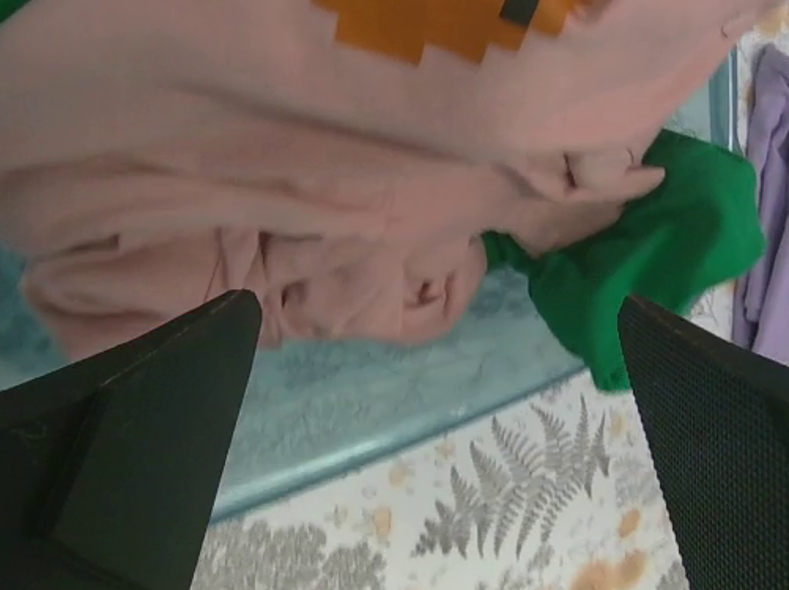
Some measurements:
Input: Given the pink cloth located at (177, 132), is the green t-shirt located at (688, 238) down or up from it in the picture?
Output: Down.
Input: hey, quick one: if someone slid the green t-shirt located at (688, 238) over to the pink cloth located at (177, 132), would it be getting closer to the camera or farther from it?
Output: Closer.
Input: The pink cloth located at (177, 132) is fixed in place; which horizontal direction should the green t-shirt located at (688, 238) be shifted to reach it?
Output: Left.
